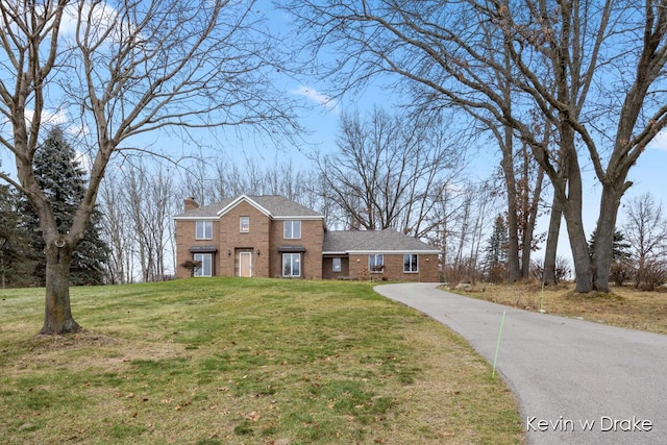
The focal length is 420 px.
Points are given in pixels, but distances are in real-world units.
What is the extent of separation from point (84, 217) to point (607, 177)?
554 inches

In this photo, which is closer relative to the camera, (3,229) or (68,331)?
(68,331)

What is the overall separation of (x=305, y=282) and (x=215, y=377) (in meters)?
17.4

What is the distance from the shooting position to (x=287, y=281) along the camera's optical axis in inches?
906

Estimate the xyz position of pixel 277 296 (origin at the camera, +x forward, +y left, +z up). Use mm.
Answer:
(15523, 2054, -2726)

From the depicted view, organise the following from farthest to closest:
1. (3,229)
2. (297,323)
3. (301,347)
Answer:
(3,229) → (297,323) → (301,347)

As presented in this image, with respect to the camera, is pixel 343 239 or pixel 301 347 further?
pixel 343 239

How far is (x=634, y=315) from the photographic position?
1012 centimetres

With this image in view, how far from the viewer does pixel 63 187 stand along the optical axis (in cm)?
2842

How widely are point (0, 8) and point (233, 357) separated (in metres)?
6.54

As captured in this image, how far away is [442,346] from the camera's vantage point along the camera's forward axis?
22.7 feet

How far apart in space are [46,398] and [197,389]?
156 cm

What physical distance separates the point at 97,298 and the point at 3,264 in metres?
16.8

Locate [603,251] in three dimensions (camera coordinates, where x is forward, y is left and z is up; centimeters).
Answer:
(1326, -851, -92)

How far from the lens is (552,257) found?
1970 centimetres

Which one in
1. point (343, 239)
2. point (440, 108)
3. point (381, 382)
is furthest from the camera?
point (343, 239)

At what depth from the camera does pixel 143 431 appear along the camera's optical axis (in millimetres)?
3684

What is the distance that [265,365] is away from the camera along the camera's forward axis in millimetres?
5801

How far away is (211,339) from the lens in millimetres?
7742

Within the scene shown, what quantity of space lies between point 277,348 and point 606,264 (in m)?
11.5

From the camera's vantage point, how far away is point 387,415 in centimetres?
395

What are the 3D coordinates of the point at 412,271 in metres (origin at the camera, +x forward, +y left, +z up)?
(34.69, -6.48, -4.03)

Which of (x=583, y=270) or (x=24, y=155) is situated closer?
(x=24, y=155)
